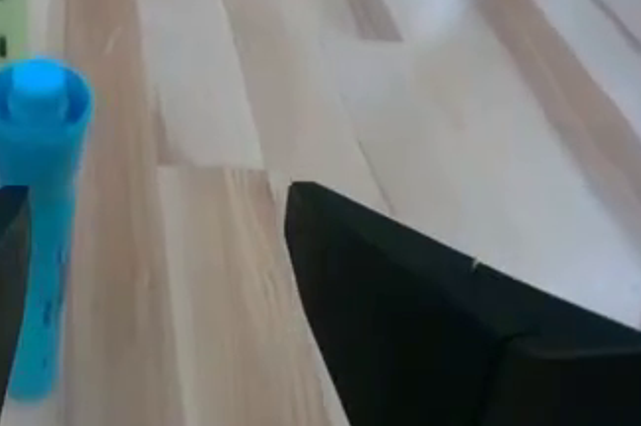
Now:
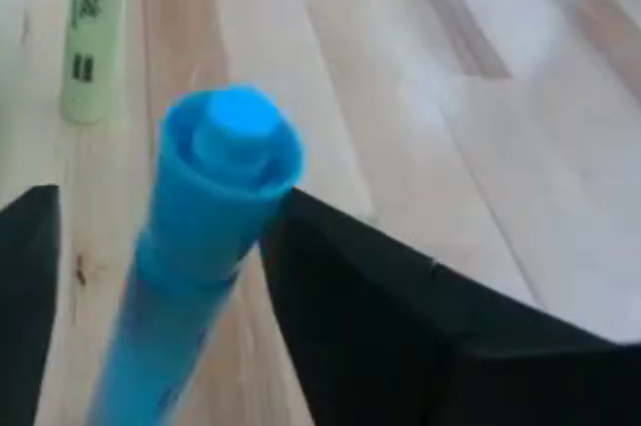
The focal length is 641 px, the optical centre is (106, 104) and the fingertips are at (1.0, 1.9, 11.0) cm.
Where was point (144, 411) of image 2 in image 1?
[38, 326]
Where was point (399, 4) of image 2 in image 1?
out of view
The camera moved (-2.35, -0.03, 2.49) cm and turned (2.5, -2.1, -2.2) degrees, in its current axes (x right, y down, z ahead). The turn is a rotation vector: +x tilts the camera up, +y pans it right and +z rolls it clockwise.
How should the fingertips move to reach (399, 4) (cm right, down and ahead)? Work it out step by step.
Match in image 1: out of view, so can't triangulate
Depth ≈ 31.7 cm
Right of the camera = (x - centre x) * depth / focal length = (399 - 106) * 31.7 / 641 = 14.5 cm
Down from the camera = (y - centre y) * depth / focal length = (4 - 104) * 31.7 / 641 = -4.9 cm
Offset = (right, down, depth) - fingertips = (14.5, -4.9, 31.7) - (1.0, 1.9, 11.0) = (13.5, -6.8, 20.7) cm
Between the fingers? no
